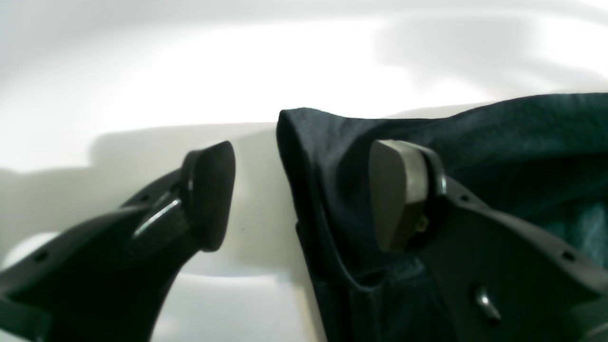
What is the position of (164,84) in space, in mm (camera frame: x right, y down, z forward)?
(-100, -62, 178)

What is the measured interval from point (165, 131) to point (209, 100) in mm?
37

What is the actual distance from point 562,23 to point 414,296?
0.658 feet

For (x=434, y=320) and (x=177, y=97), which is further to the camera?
(x=177, y=97)

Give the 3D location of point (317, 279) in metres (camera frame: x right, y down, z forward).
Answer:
(0.005, 0.058, 0.142)

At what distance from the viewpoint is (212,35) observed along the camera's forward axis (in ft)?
0.582

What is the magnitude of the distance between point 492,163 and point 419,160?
96 mm

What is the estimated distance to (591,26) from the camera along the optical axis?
16.5 centimetres

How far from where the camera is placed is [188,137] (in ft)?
0.569

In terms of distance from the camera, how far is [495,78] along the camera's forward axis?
164 mm

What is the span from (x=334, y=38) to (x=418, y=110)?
0.238ft

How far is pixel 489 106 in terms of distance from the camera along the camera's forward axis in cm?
16.6

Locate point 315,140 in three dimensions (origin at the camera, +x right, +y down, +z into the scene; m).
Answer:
(0.003, -0.018, 0.141)

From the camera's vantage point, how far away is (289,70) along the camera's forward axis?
172 millimetres

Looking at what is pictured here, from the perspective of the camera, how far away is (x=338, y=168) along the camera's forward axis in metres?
0.143

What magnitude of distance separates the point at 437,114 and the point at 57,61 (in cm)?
27.0

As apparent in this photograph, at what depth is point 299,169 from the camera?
14.2cm

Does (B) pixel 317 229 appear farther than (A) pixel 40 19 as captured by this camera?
No

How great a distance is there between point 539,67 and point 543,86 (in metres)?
0.013

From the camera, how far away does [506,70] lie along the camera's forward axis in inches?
6.47

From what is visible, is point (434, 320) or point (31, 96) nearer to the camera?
point (434, 320)
